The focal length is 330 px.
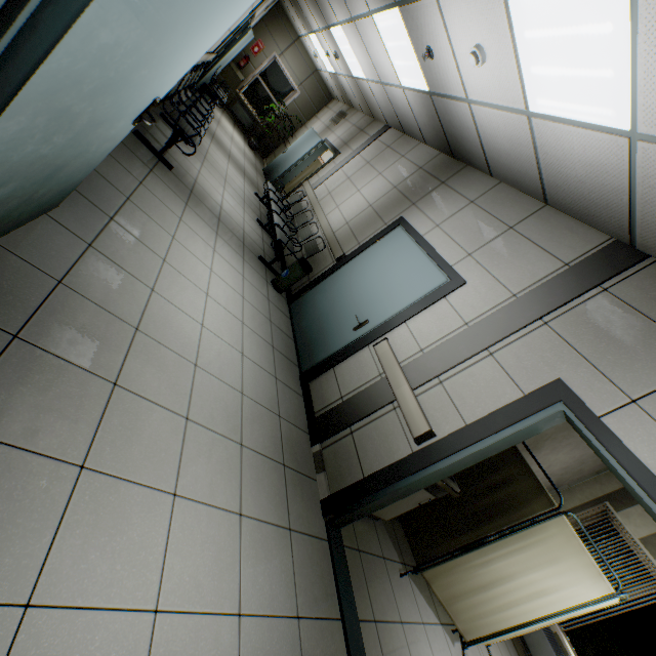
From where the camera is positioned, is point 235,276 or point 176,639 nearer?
point 176,639

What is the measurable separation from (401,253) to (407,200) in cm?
122

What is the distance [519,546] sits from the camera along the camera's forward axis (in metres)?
3.21

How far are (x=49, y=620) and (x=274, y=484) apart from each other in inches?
59.6

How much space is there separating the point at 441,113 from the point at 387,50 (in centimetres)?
134

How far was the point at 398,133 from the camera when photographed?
263 inches

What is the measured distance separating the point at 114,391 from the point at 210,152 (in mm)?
6213

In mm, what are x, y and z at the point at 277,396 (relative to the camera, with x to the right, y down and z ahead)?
(-517, 695, 3344)

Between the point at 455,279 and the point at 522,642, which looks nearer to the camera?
the point at 455,279

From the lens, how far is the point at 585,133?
2375mm

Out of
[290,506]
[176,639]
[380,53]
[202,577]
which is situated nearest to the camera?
[176,639]

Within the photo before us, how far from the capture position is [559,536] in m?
3.12

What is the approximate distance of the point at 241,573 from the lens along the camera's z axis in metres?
1.87

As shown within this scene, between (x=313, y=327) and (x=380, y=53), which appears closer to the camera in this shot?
(x=313, y=327)

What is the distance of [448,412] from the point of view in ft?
9.04

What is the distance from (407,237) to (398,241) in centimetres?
14

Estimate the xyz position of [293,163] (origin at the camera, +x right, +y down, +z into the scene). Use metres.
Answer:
(-0.99, -4.76, 9.48)

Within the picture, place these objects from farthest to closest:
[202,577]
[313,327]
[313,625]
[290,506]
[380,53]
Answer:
[380,53] → [313,327] → [290,506] → [313,625] → [202,577]

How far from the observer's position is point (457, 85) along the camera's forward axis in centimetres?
356

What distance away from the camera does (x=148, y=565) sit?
150 centimetres

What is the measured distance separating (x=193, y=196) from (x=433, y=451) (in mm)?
4283

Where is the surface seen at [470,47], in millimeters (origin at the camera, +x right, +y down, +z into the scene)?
(1292, -2534, 2965)

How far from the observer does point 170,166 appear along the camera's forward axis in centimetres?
429
